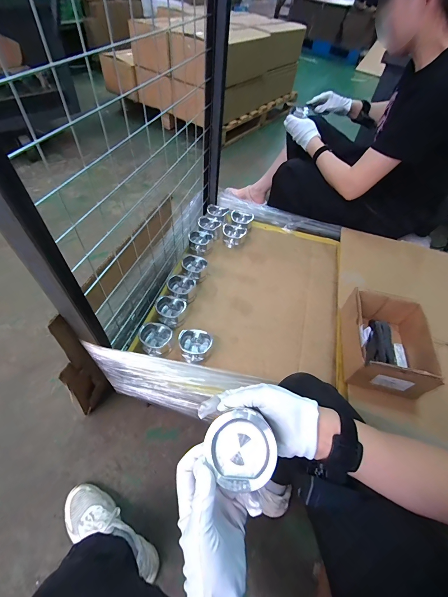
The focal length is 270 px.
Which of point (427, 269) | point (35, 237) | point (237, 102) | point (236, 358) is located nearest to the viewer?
point (35, 237)

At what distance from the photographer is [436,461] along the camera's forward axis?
32.6cm

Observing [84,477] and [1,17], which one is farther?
[1,17]

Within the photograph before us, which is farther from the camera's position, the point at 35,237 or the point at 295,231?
the point at 295,231

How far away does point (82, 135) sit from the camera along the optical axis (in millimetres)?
1401

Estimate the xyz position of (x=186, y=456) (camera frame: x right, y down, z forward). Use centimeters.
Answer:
(-4.2, 17.7, 30.7)

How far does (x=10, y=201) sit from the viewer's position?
26.8 cm

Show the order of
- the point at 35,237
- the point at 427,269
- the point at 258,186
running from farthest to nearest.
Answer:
the point at 258,186 → the point at 427,269 → the point at 35,237

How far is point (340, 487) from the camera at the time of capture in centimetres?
31.8

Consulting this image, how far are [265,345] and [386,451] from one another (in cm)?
36.3

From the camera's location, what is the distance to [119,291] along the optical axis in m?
0.579

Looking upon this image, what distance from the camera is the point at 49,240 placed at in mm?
331

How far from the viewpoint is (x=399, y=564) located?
34.3 cm

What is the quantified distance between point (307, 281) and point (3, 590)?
1005 mm

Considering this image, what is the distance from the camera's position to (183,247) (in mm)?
861

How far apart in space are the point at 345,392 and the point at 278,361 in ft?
0.512

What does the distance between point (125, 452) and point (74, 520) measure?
0.171 meters

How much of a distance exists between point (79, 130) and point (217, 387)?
151.4 centimetres

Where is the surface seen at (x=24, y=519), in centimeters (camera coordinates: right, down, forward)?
(-47.4, 52.6, 65.0)

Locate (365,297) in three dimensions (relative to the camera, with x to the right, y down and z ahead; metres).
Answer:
(0.333, -0.002, 0.644)

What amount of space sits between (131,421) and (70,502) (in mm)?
216

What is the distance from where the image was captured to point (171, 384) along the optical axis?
1.848 feet

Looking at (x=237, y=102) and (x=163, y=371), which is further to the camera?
(x=237, y=102)
